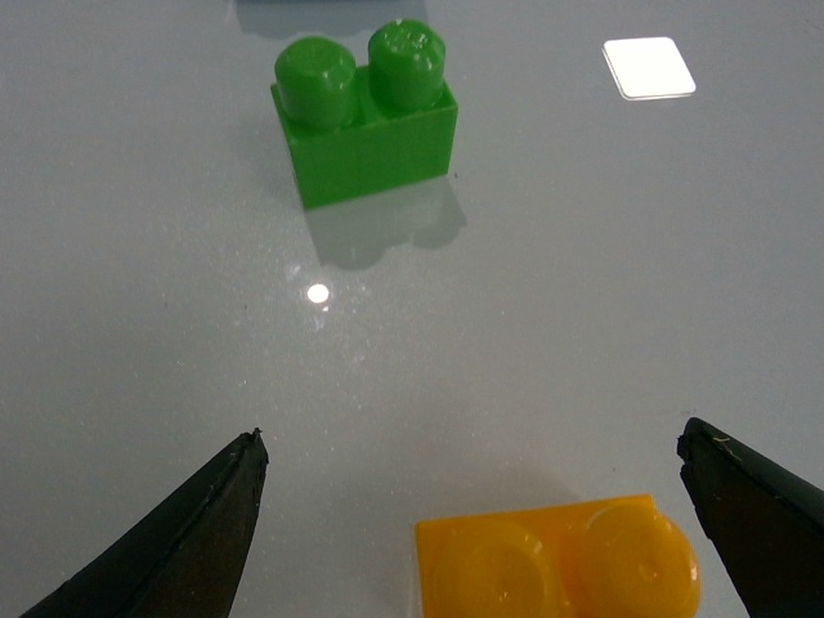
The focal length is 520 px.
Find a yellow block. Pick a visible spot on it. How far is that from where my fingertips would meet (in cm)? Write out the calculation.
Where the fingertips would meet: at (456, 425), depth: about 10.2 cm
Yellow block: at (605, 559), depth: about 10.6 cm
Ahead = object depth - fingertip depth = 10.6 - 10.2 = 0.4 cm
Right of the fingertips: about 3.2 cm
Down from the fingertips: about 2.9 cm
Straight-line distance = sqrt(ahead^2 + right^2 + down^2) = sqrt(0.4^2 + 3.2^2 + 2.9^2) = 4.3 cm
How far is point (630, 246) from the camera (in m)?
0.212
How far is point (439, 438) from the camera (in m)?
0.173
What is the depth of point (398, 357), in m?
0.185
